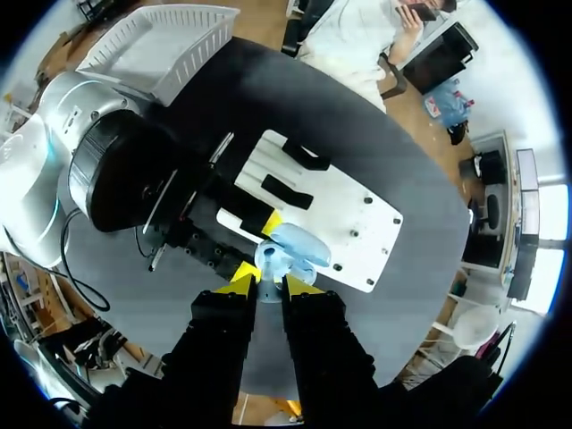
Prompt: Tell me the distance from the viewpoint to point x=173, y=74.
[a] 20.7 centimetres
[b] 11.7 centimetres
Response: [a]

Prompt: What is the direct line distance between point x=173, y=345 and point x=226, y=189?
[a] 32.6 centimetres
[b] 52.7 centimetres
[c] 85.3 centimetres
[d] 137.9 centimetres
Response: [a]

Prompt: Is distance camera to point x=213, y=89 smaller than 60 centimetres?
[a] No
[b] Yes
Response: [b]

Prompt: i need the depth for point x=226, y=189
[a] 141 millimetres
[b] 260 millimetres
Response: [a]

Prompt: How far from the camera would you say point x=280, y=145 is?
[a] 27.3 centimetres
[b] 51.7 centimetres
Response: [a]

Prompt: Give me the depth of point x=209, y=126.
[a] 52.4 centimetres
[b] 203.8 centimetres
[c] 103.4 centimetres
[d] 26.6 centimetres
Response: [d]

